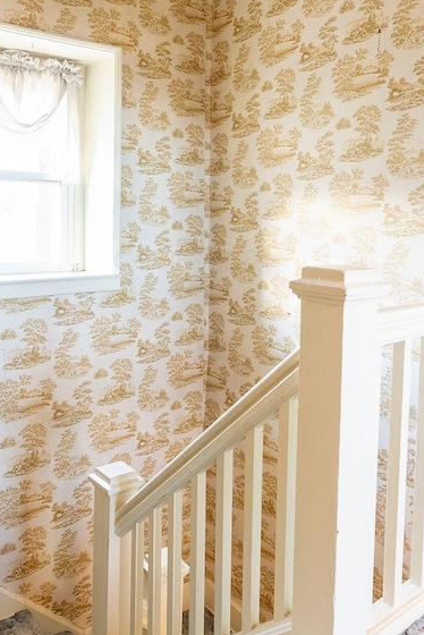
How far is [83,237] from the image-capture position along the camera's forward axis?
306cm

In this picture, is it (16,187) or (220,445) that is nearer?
(220,445)

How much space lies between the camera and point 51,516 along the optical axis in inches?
116

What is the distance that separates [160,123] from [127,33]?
49 cm

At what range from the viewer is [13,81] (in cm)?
268

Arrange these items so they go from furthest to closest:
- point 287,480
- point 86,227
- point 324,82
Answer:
point 86,227
point 324,82
point 287,480

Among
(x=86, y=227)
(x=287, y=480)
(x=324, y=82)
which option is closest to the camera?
(x=287, y=480)

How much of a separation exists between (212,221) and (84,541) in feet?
6.21

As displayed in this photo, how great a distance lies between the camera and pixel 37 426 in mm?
2827

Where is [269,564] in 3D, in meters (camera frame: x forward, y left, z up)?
(3.16, -0.29, -1.28)

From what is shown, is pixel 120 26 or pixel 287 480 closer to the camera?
pixel 287 480

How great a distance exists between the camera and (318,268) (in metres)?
1.12

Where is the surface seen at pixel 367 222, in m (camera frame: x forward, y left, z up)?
(2.47, -0.68, 0.42)

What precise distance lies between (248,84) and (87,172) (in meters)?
1.01

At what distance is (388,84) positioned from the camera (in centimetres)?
231

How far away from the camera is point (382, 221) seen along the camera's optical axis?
2410mm

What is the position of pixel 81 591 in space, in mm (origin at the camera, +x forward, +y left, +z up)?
(3135, 700, -1434)

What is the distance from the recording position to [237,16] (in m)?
2.99

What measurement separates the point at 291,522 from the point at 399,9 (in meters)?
2.01

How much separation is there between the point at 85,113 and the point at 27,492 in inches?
78.5

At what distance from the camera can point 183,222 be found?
322 cm

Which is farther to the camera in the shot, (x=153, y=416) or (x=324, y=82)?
(x=153, y=416)

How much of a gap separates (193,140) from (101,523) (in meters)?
2.11
